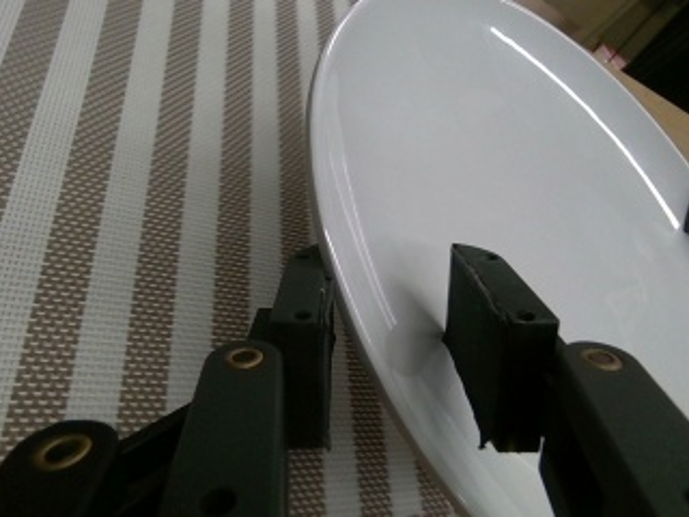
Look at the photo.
<question>Can you tell how far the spot at (171, 186) is from the camera?</question>
<answer>Close to 15.3 cm.</answer>
<question>At what distance from the camera does the spot at (179, 164) appear?</question>
<answer>Depth: 15.9 cm.</answer>
<question>How much distance lies between the spot at (647, 61) and the spot at (662, 309), point to point?</question>
<answer>That's roughly 215.7 cm.</answer>
<question>Estimate how far from the lens the spot at (143, 339) is.</question>
<answer>12.8 cm from the camera.</answer>
<question>Guess how far the spot at (662, 309) is from the lens.</question>
<answer>It's roughly 16.8 cm from the lens.</answer>
<question>How far apart are the spot at (451, 46) and the spot at (179, 164) in real space, point to point?</question>
<answer>~10.2 cm</answer>
